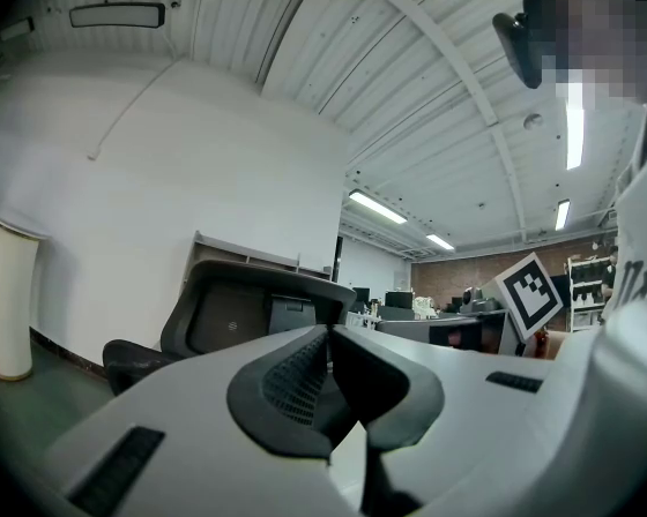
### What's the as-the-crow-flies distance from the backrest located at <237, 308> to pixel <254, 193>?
around 109.6cm

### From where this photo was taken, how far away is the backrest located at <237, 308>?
around 24.4cm

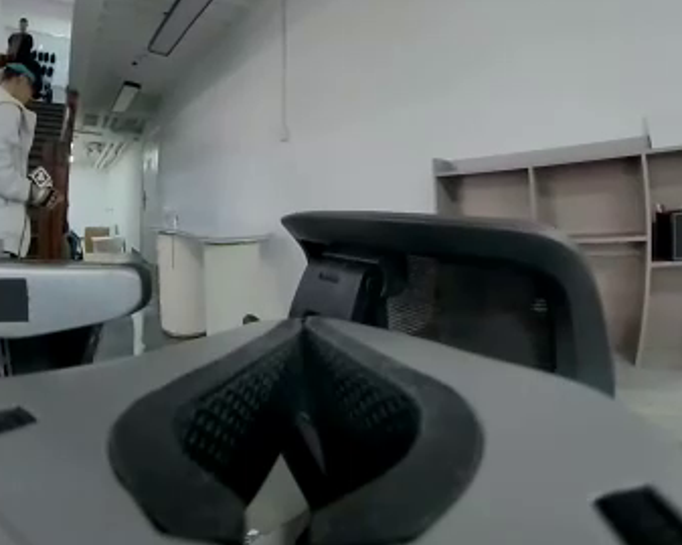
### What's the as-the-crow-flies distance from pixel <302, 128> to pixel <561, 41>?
around 130.8cm

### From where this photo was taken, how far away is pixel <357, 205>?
around 141.6cm

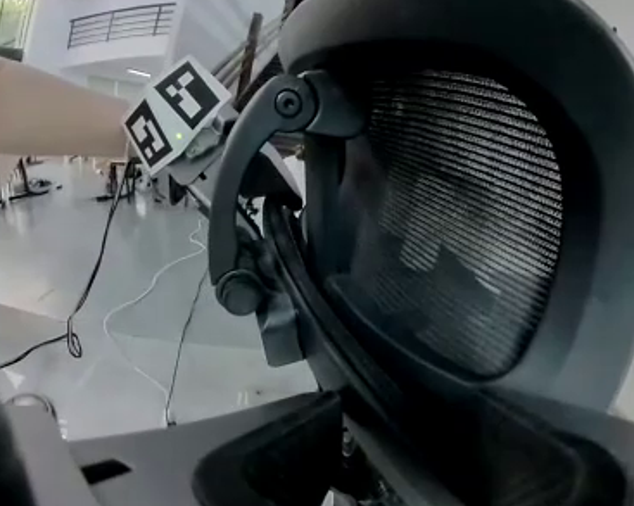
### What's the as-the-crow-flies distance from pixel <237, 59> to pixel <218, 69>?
around 64.2cm

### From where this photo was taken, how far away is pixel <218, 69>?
around 313.7cm

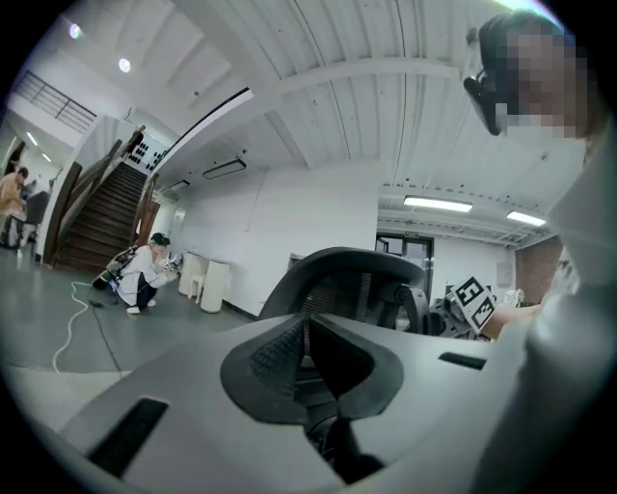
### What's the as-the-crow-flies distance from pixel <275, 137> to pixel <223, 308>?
around 277.3cm

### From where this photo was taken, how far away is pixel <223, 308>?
around 204.6cm

